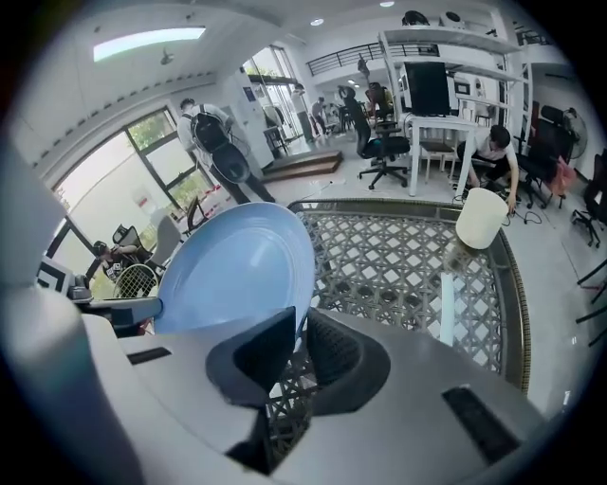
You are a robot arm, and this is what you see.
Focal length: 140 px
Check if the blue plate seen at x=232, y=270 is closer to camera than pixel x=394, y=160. yes
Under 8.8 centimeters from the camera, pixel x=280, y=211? no
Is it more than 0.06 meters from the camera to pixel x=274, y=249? yes
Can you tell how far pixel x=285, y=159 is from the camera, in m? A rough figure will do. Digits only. 3.03
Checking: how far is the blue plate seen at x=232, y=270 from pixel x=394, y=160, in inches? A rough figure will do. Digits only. 76
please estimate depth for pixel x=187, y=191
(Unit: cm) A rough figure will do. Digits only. 241
